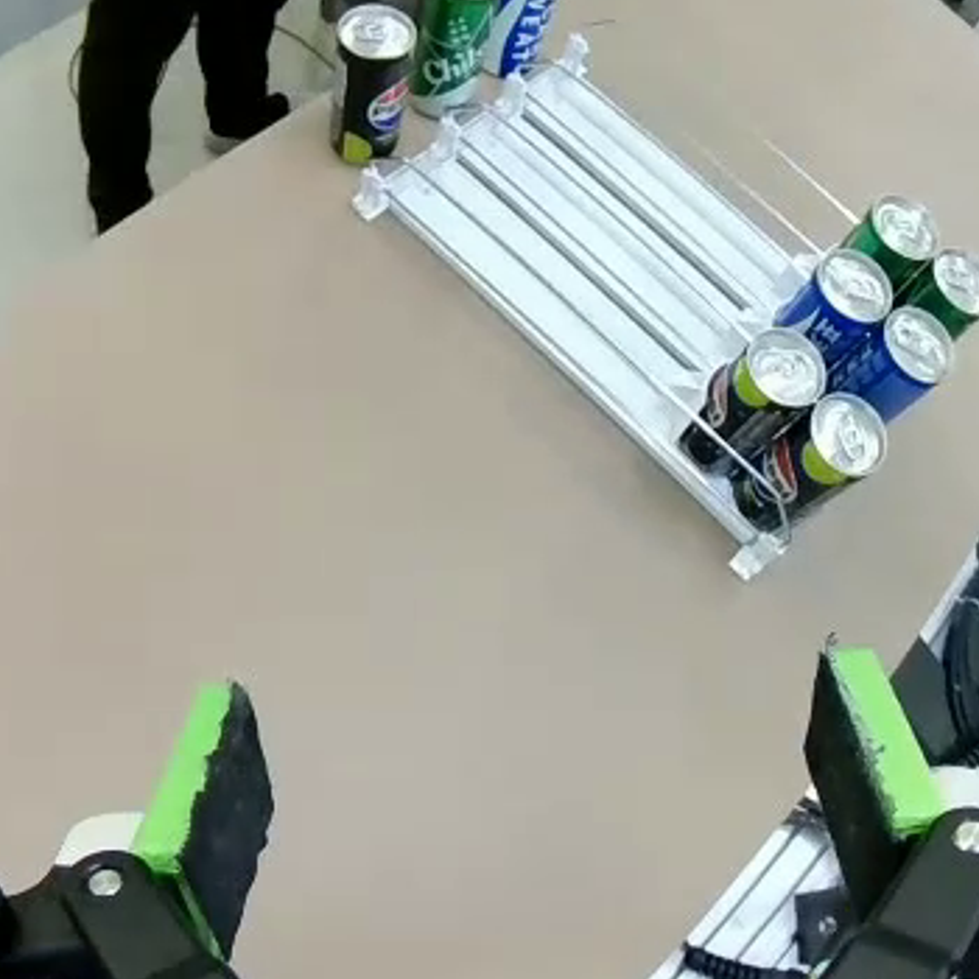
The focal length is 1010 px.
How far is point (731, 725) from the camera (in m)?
0.619
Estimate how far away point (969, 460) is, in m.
0.732
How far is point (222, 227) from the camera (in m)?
0.687
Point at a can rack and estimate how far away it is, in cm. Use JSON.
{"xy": [549, 199], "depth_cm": 74.3}
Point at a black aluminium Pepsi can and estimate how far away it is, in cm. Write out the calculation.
Pixel: (376, 34)
Opposite edges: (336, 82), (406, 86)
Apparent size = √((406 − 336)² + (86 − 82)²) = 70 px
Real size ≈ 4.8 cm
Distance from the camera = focal length × real size ÷ apparent size = 1010 × 4.8 ÷ 70 = 69.3 cm
